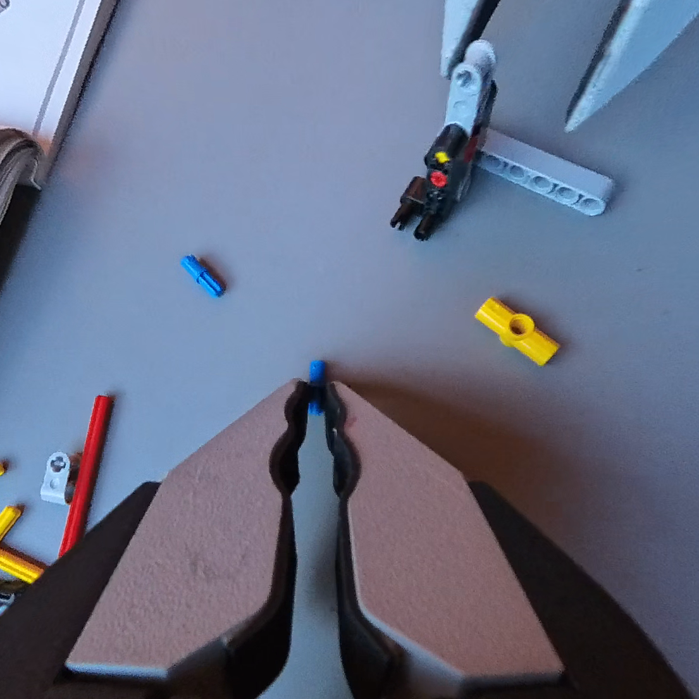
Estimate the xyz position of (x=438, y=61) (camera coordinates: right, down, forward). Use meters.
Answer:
(0.028, -0.093, 0.193)

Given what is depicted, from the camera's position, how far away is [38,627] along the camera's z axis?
0.200 ft

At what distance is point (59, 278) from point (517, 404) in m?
0.155

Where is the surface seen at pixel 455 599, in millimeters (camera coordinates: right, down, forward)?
(15, 37, 69)

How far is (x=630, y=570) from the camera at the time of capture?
0.133m

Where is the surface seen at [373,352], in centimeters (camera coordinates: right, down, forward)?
(0.7, 0.3, 15.9)

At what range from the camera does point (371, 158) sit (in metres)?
0.182

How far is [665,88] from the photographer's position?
0.600 ft

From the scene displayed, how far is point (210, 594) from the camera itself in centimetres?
6.8

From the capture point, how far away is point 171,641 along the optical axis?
2.38 inches

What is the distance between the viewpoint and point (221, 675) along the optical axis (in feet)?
0.196

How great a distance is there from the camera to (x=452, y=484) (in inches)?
3.68

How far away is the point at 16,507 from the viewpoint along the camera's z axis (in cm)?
14.6
